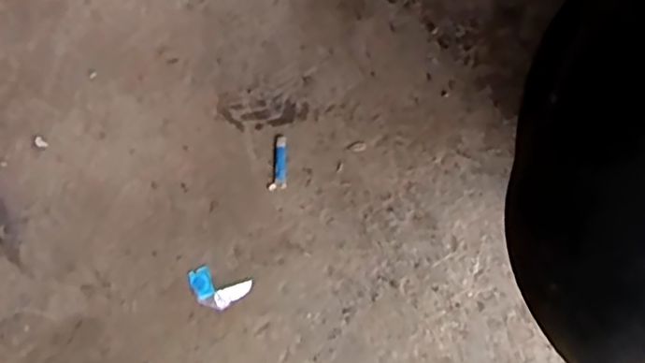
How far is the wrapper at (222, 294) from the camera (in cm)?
48.6
